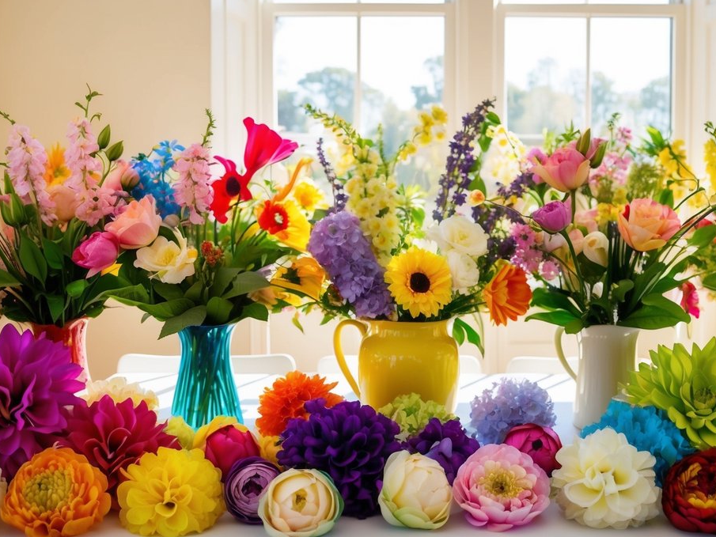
nearer the camera? the yellow ceramic pitcher at (402,362) or the green chrysanthemum at (708,395) -> the green chrysanthemum
Could you tell me how long the yellow ceramic pitcher at (402,362) is in the real world? -> ~0.17 metres
What is the Euclidean distance between the turquoise glass vase at (205,376) and the yellow ceramic pitcher at (402,362)? -> ~0.26 metres
